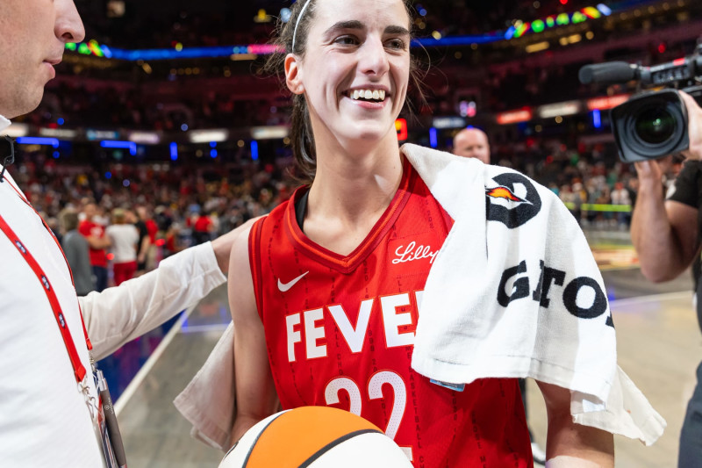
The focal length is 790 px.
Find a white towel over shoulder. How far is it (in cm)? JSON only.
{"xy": [520, 295], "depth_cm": 99.7}
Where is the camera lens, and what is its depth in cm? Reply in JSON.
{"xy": [655, 126], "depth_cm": 139.4}
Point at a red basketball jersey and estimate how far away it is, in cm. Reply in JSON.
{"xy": [376, 335], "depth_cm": 110.1}
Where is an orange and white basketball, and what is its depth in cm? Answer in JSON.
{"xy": [316, 442], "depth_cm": 95.7}
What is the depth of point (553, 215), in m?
1.054
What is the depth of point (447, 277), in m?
1.027
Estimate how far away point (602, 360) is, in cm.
98.4
